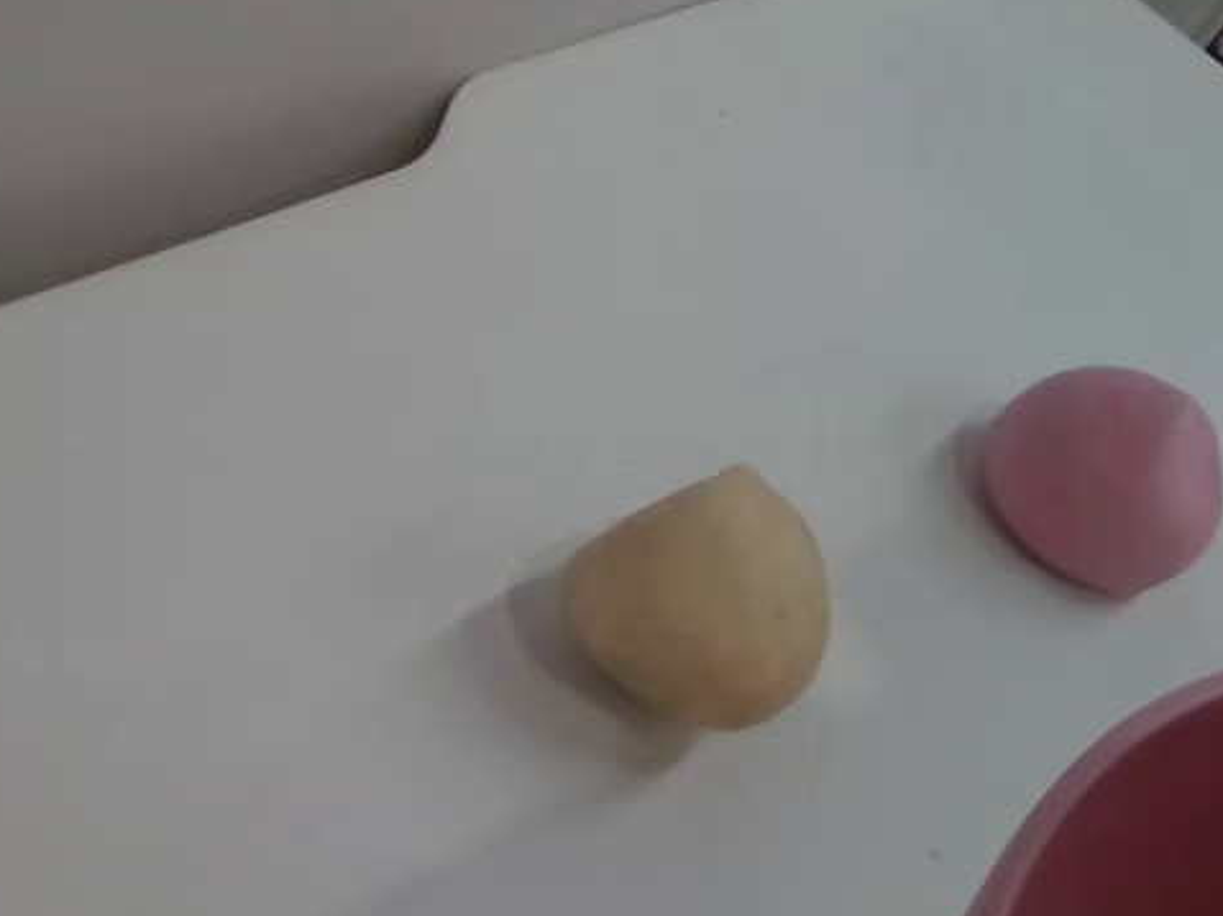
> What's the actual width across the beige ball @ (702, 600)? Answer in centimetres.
5.3
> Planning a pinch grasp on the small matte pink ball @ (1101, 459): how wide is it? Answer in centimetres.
6.1
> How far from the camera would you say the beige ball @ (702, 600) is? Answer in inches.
12.4
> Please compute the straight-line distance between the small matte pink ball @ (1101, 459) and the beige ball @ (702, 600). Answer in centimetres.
15.4
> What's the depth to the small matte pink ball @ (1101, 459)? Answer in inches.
16.3
